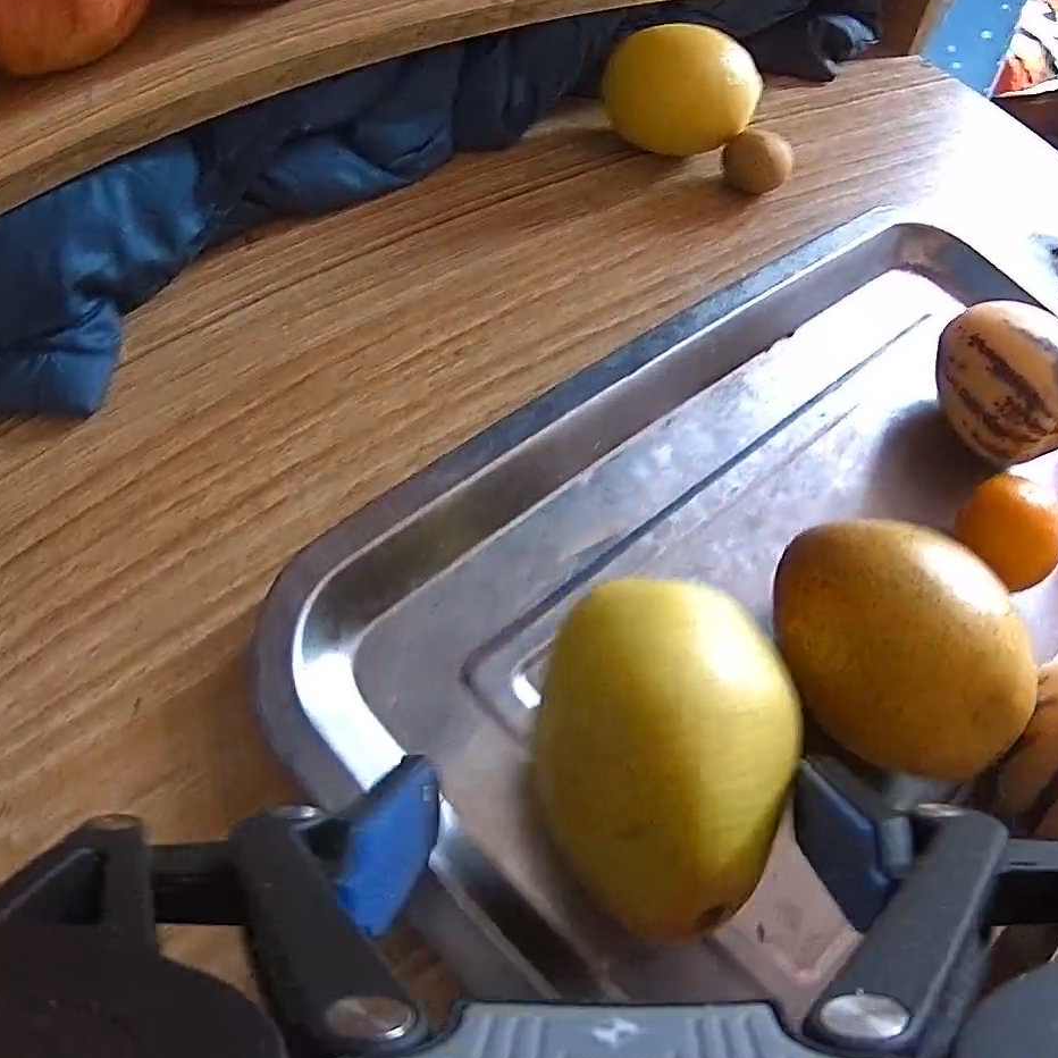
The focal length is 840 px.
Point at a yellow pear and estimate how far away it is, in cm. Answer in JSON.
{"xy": [668, 760], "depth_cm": 13.3}
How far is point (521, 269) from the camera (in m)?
0.262
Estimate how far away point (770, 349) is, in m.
0.259
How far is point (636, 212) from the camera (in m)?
0.285
